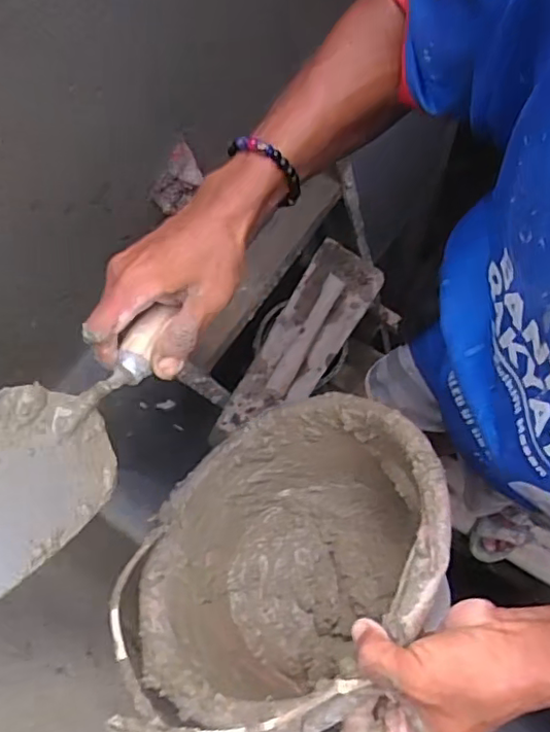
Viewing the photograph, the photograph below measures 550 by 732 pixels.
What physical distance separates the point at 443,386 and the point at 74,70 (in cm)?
45.1

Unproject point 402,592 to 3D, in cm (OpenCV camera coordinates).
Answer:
(7.9, 13.9, 38.1)

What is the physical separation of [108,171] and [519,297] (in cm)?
51.5

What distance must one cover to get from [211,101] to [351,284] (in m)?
0.550

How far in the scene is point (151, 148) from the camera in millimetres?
736

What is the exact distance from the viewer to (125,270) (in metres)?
0.389

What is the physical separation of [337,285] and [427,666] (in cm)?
93.0

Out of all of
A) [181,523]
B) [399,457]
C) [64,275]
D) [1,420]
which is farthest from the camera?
[64,275]

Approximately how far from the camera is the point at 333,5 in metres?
1.107

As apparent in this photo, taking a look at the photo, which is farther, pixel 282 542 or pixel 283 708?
pixel 282 542

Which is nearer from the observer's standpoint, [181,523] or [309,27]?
[181,523]

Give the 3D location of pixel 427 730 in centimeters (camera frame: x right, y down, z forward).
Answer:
(8.2, 19.4, 33.2)

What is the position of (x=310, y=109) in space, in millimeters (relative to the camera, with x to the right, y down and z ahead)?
(25, -180, 421)

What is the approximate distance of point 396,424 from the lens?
47.3 cm

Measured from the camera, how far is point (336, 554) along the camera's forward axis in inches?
20.44

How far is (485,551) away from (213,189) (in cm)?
122.7

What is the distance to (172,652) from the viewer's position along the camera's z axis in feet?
1.441

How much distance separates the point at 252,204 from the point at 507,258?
0.170 metres

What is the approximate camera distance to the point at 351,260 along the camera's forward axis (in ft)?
4.116

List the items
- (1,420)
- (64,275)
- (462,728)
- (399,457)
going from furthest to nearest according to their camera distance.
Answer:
1. (64,275)
2. (399,457)
3. (1,420)
4. (462,728)

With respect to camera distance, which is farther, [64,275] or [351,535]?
[64,275]

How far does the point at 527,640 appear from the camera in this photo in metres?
0.334

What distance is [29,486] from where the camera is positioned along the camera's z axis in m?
0.365
